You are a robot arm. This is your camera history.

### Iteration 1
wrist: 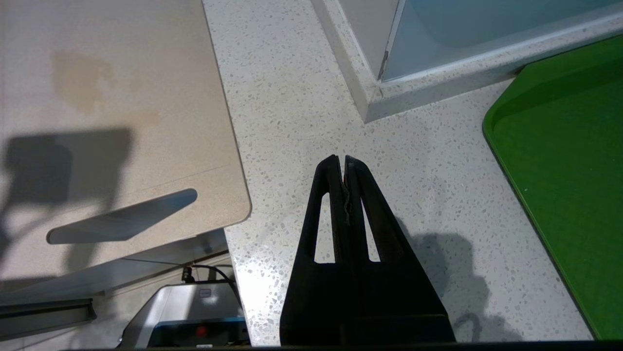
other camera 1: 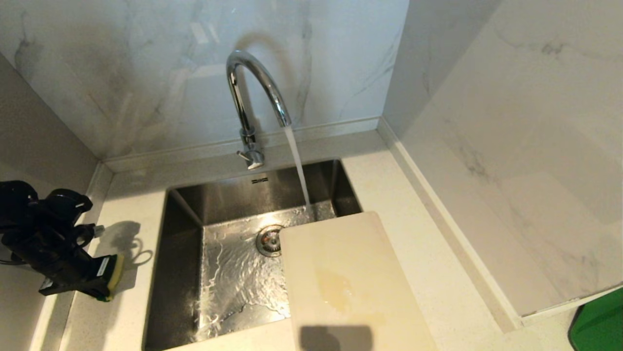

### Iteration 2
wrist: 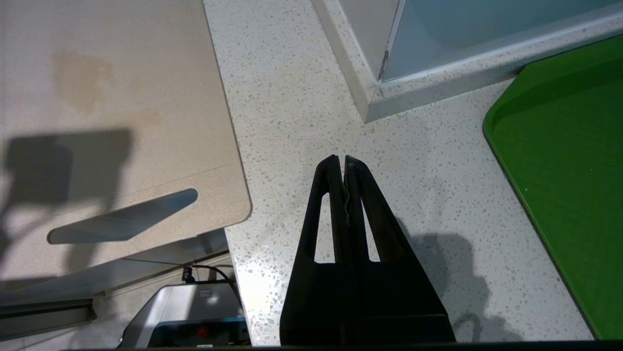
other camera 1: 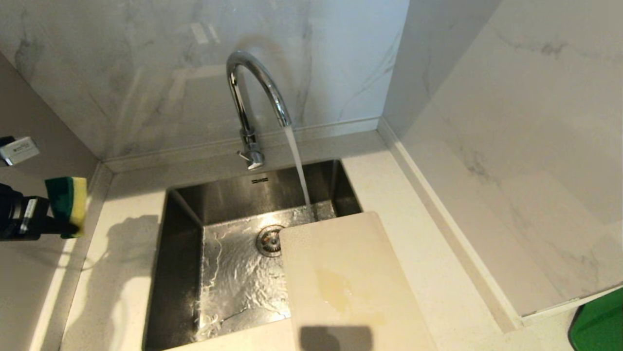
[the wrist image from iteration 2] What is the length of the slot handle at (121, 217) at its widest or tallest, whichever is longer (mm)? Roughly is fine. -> Approx. 139 mm.
